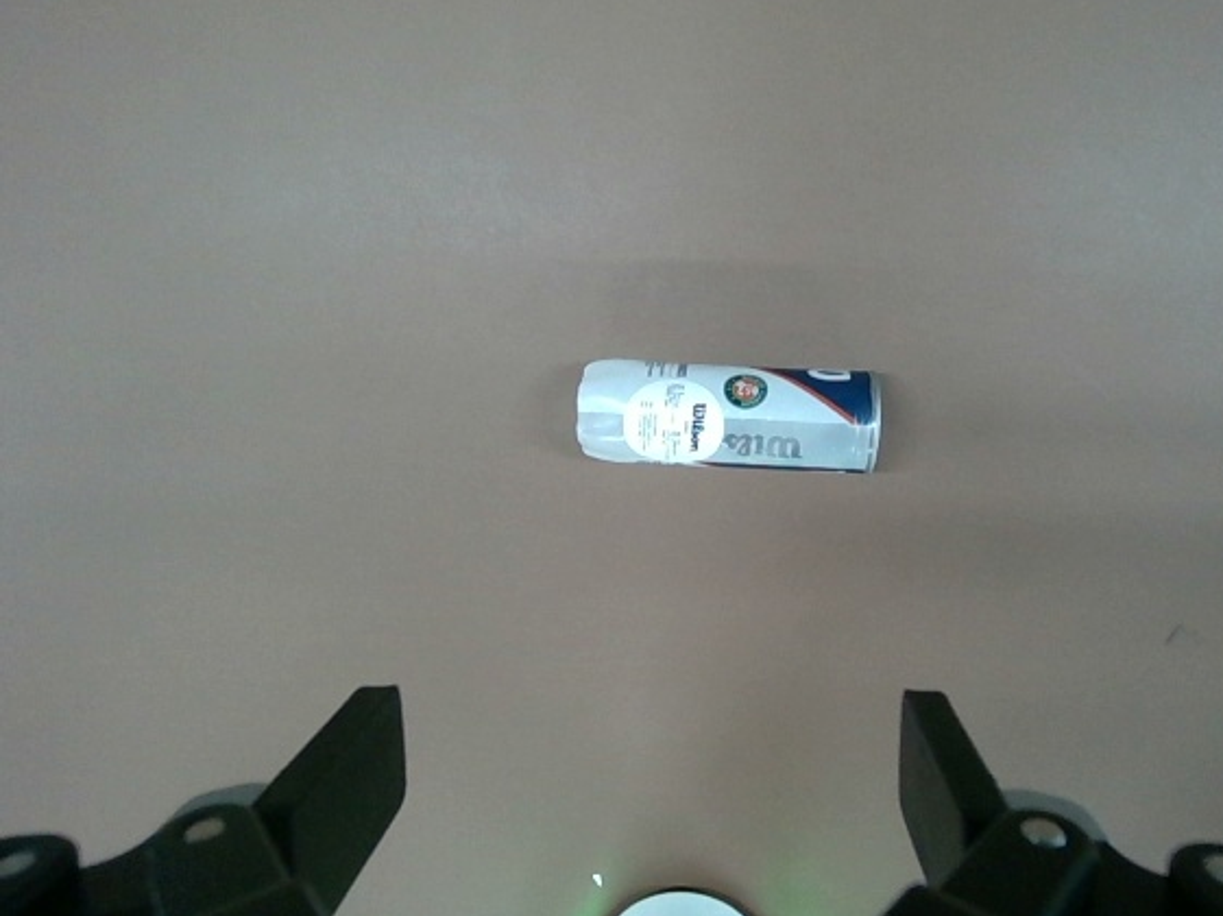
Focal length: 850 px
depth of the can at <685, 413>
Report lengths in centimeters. About 57.5 centimeters
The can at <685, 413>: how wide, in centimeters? About 6.9 centimeters
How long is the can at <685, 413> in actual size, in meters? About 0.205 meters
